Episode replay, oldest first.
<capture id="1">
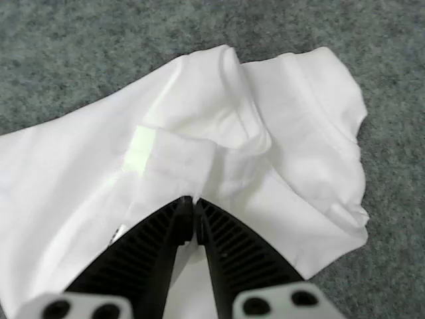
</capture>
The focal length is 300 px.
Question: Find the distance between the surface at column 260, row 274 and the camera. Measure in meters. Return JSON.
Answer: {"value_m": 0.087}

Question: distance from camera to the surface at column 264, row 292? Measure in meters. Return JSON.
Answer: {"value_m": 0.077}

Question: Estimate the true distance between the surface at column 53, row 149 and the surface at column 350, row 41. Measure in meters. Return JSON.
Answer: {"value_m": 0.180}

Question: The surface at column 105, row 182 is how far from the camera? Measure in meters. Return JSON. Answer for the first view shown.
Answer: {"value_m": 0.150}

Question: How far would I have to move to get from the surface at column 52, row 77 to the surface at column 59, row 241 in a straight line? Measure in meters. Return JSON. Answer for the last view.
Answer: {"value_m": 0.086}

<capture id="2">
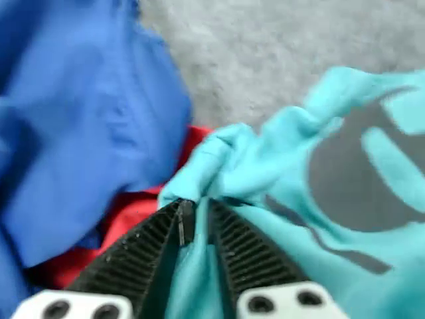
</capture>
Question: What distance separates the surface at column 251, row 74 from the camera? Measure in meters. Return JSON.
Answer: {"value_m": 0.148}

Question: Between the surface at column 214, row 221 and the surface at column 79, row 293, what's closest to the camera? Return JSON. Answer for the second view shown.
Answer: {"value": "surface at column 79, row 293"}

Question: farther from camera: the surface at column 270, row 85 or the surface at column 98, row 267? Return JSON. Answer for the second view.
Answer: {"value": "surface at column 270, row 85"}

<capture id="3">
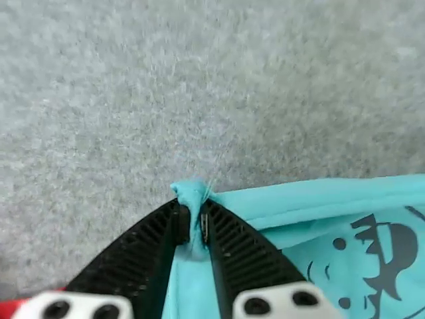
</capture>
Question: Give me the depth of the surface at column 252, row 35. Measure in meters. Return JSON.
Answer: {"value_m": 0.233}

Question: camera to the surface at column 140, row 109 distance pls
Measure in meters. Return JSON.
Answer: {"value_m": 0.223}

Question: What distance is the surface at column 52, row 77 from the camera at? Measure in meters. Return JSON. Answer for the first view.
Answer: {"value_m": 0.165}

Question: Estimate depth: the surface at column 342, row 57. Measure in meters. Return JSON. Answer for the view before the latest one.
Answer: {"value_m": 0.144}

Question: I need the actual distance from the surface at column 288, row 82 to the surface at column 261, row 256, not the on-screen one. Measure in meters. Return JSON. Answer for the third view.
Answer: {"value_m": 0.170}

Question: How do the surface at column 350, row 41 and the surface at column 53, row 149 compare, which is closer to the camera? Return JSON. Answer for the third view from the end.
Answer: {"value": "surface at column 53, row 149"}

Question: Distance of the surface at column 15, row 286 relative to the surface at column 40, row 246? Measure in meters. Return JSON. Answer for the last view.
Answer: {"value_m": 0.032}

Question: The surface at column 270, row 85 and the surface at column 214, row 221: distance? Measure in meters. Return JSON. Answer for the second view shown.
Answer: {"value_m": 0.075}

